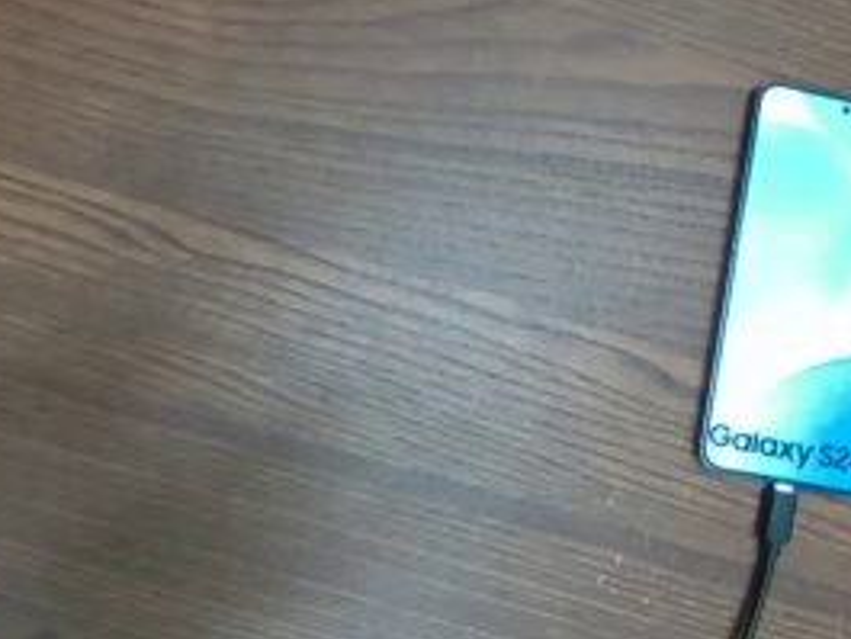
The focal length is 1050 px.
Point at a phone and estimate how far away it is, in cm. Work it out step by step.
Position in the image: (798, 406)
Opposite edges: (786, 480), (849, 97)
Size in pixels = sqrt((849 - 786)^2 + (480 - 97)^2) = 388 px
True size: about 15.6 cm
Depth = focal length * true size / size in pixels = 1050 * 15.6 / 388 = 42.2 cm
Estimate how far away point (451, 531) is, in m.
0.403
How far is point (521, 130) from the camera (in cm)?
41.4
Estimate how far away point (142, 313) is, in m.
0.395
